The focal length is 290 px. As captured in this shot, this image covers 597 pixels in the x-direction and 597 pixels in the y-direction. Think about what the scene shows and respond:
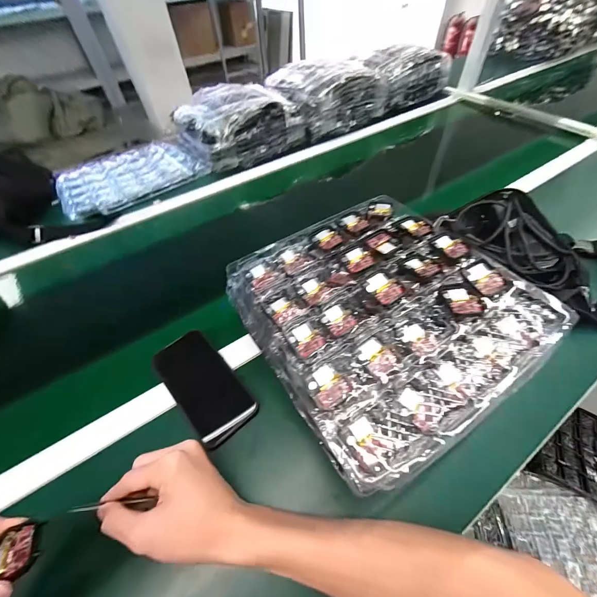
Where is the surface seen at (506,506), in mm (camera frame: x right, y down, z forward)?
(614, 613, 802)

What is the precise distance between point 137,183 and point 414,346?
681mm

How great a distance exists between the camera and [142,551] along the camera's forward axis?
0.763 ft

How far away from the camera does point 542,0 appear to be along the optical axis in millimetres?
1135

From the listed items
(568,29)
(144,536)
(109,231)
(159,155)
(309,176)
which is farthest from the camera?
(568,29)

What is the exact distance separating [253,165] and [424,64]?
63.8 centimetres

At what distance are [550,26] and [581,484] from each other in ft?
5.42

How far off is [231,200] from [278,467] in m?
0.71

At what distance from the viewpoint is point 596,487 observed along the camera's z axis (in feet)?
2.71

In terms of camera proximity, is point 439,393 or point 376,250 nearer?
point 439,393

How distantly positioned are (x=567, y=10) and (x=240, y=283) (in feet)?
5.63

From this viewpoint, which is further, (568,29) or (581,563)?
(568,29)

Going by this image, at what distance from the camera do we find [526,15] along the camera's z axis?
1.17 metres

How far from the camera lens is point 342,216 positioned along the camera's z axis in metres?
0.40

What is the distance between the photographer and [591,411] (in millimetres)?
938

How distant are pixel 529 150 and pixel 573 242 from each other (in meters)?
0.81

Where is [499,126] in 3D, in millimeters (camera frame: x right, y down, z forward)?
(692, -587, 980)

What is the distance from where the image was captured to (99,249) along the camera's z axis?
25.76 inches

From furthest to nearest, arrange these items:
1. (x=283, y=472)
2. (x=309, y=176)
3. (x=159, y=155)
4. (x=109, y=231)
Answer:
(x=309, y=176)
(x=159, y=155)
(x=109, y=231)
(x=283, y=472)

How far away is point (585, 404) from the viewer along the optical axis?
0.96m

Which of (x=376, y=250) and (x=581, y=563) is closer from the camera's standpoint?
(x=376, y=250)

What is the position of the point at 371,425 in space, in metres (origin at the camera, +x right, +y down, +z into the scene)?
(0.064, 0.111, 0.243)

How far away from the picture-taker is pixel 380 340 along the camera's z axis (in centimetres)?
28.8
